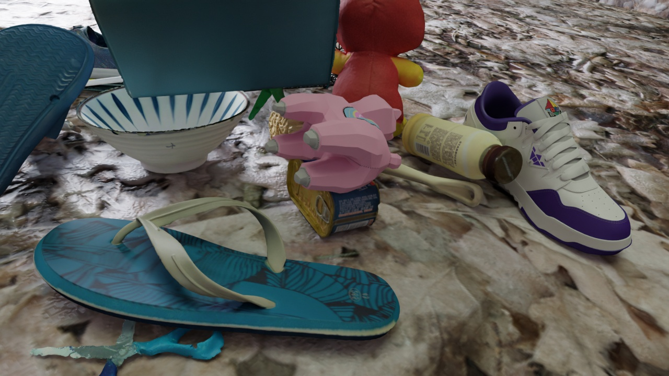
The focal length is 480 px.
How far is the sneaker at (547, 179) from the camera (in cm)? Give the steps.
Edge pixels: (492, 81), (596, 253)
Actual span across the view ≈ 22.7 cm
Span in pixels = √((596 − 492)² + (253 − 81)²) = 201 px
Depth = focal length × actual span / span in pixels = 480 × 22.7 / 201 = 54.2 cm
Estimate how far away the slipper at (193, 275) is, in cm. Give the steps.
Edge pixels: (34, 257), (387, 282)
Actual span across the view ≈ 27.5 cm
Span in pixels = √((387 − 34)² + (282 − 257)²) = 354 px
Depth = focal length × actual span / span in pixels = 480 × 27.5 / 354 = 37.3 cm
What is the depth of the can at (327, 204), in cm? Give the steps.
Edge pixels: (289, 194), (379, 194)
Actual span across the view ≈ 9.3 cm
Span in pixels = 379 − 289 = 90 px
Depth = focal length × actual span / span in pixels = 480 × 9.3 / 90 = 49.6 cm
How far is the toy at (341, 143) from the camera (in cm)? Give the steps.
Edge pixels: (265, 145), (388, 145)
Actual span across the view ≈ 12.0 cm
Span in pixels = 388 − 265 = 123 px
Depth = focal length × actual span / span in pixels = 480 × 12.0 / 123 = 46.8 cm
